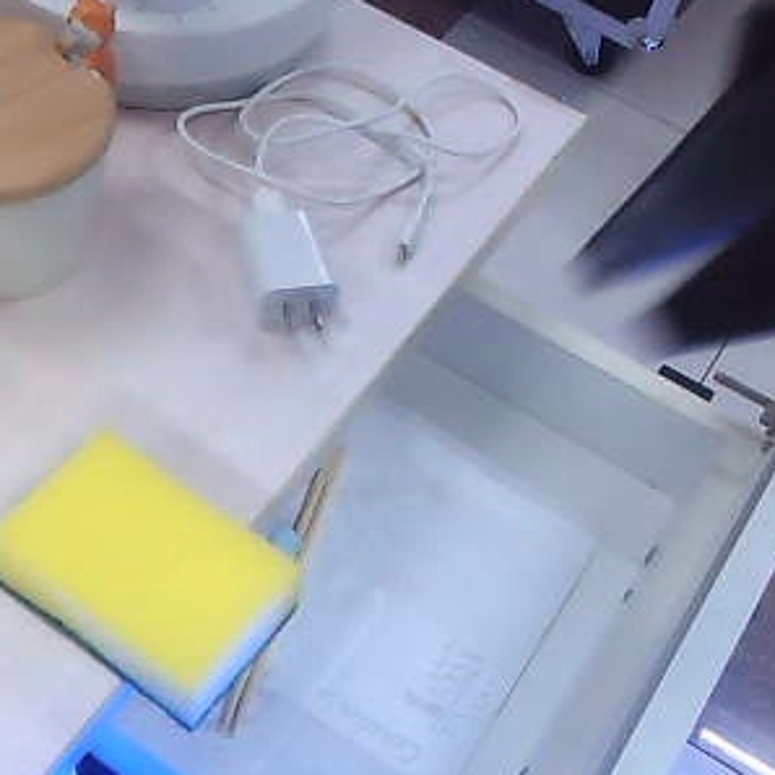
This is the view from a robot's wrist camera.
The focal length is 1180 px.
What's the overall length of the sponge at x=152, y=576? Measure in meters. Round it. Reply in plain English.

The longest measurement of the sponge at x=152, y=576 is around 0.10 meters.

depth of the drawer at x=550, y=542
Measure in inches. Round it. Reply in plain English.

From the lens, the drawer at x=550, y=542 is about 27 inches away.

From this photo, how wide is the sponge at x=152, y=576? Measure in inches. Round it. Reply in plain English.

The sponge at x=152, y=576 measures 3 inches across.

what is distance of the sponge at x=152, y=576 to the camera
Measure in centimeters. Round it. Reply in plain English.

From where the picture was taken, the sponge at x=152, y=576 is about 44 centimeters away.

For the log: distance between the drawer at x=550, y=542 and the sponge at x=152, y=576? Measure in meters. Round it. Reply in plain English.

Straight-line distance, the drawer at x=550, y=542 to the sponge at x=152, y=576: 0.34 meters.

